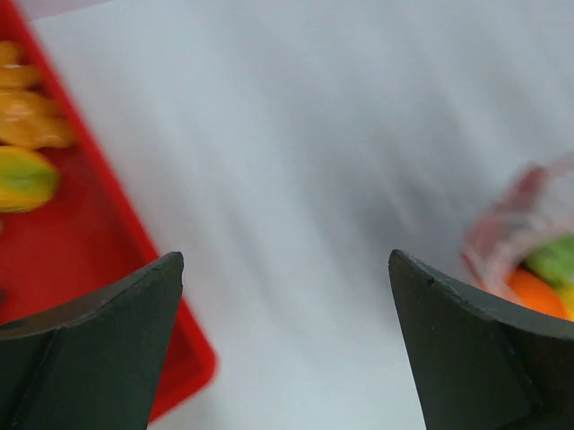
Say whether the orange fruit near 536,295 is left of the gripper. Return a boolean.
False

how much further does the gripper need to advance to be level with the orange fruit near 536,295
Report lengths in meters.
0.042

